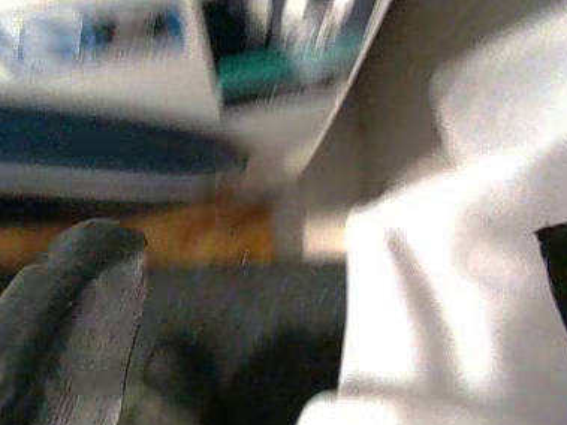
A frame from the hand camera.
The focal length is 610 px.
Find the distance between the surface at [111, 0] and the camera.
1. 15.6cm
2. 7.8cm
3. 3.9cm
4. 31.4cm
1
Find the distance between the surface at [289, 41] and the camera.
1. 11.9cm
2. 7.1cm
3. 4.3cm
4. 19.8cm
4
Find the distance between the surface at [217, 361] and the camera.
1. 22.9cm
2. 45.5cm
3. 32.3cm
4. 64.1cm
4
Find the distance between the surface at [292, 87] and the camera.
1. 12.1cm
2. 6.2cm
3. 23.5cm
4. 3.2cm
3
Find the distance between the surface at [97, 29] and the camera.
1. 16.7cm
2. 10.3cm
1
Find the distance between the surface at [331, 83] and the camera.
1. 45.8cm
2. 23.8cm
2
